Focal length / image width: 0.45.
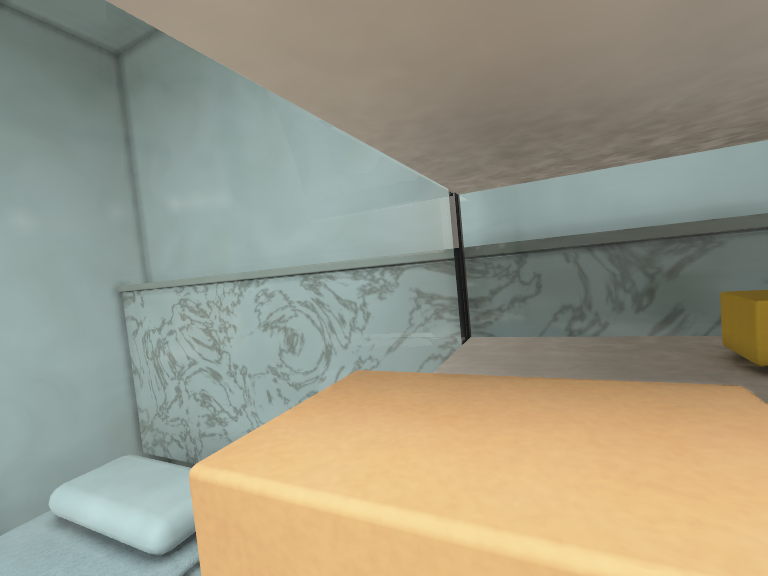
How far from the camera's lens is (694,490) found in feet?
0.396

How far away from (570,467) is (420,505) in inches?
2.38

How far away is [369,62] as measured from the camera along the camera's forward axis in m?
0.321

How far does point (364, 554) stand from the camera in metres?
0.129

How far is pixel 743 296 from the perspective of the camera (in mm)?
592

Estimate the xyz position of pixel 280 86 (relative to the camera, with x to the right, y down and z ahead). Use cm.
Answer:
(-9.7, -19.0, 34.7)

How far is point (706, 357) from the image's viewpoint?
654 mm

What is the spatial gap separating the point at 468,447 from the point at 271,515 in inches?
3.40

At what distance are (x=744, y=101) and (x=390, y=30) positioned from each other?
54.0cm

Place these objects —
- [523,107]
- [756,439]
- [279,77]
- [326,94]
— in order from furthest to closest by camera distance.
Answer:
1. [523,107]
2. [326,94]
3. [279,77]
4. [756,439]

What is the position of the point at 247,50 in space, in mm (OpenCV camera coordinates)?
(-107, -186, 288)

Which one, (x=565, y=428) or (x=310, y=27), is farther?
(x=310, y=27)

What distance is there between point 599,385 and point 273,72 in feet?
1.148

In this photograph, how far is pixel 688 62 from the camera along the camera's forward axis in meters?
0.377

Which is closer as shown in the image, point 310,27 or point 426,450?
point 426,450

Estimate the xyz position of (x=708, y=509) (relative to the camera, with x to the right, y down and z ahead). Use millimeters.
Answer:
(99, 67, 112)

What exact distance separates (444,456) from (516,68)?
361mm

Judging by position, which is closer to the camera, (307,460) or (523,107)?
(307,460)

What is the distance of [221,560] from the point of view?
16.4 centimetres

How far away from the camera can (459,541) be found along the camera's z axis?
113mm

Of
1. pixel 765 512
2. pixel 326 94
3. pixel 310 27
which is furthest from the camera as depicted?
pixel 326 94

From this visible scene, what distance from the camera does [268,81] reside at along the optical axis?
13.22 inches

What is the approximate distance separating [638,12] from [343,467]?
38.6 centimetres
